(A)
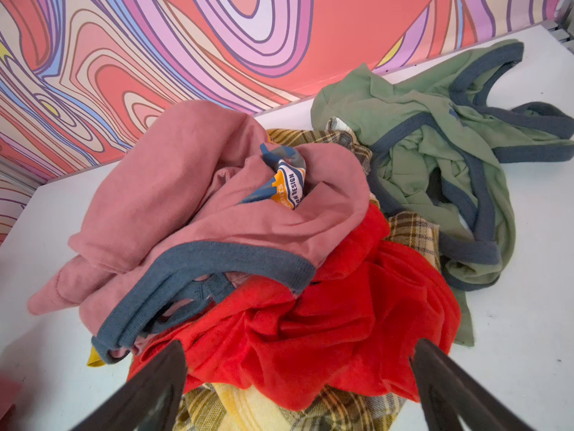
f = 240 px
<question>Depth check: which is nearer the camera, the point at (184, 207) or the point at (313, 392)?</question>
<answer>The point at (313, 392)</answer>
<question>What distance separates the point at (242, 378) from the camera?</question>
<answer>Around 18.2 cm</answer>
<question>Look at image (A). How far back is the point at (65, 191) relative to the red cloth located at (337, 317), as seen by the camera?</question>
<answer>Around 44.7 cm</answer>
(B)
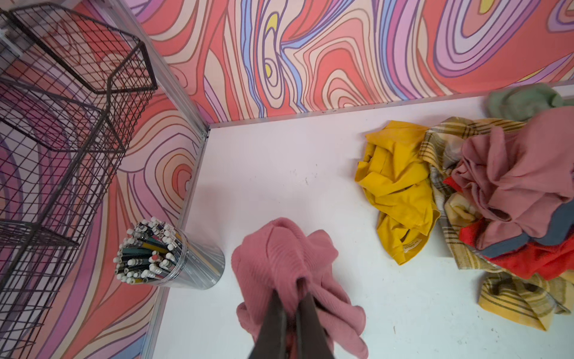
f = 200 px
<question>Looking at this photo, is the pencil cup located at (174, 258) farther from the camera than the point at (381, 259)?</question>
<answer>No</answer>
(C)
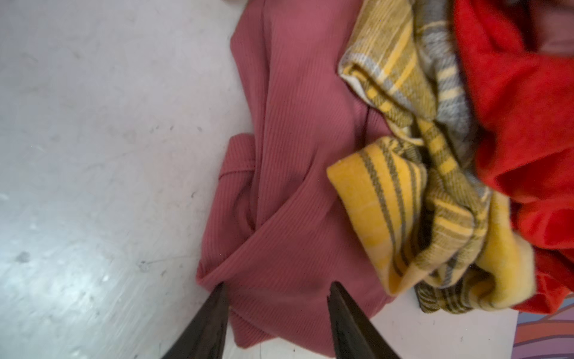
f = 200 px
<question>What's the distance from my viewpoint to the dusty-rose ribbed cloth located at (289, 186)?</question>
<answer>Around 8.9 cm</answer>
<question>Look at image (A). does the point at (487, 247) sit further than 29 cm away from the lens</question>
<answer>No</answer>
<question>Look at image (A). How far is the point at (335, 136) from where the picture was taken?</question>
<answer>Around 27.8 cm</answer>
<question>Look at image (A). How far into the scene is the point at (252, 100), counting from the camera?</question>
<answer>Around 49.1 cm</answer>
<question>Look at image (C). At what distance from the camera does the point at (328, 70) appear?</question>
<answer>Around 9.4 cm</answer>
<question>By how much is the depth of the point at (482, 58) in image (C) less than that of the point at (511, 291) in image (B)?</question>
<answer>24.5 cm</answer>
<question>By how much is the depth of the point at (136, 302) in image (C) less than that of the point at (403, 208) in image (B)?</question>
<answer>31.0 cm</answer>
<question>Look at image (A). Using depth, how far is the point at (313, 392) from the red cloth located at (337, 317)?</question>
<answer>Around 4.4 cm</answer>
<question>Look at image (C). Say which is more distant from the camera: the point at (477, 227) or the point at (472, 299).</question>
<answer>The point at (472, 299)</answer>
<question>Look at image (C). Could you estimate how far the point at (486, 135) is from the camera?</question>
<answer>Around 8.4 cm</answer>
